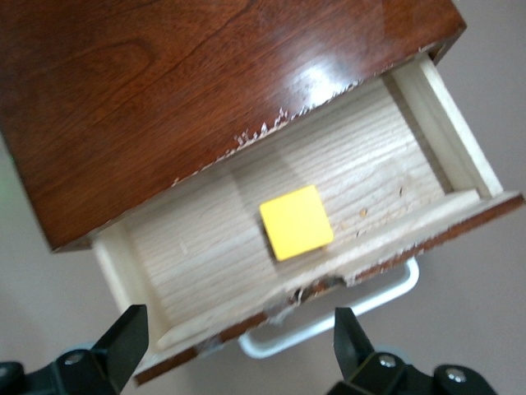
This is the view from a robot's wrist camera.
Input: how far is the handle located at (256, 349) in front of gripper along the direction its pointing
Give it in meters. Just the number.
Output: 0.104
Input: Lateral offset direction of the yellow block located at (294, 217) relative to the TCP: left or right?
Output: right
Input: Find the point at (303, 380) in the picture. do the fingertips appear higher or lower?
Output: higher
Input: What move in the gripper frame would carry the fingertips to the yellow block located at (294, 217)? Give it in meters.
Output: 0.036 to the right; 0.033 up; 0.103 forward
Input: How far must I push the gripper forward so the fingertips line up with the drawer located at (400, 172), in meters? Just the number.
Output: 0.147
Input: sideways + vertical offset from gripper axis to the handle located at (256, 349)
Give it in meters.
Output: 0.005 to the right; 0.084 down
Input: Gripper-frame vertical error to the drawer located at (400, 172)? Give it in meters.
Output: 0.068 up
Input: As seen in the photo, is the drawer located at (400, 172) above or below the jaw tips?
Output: above
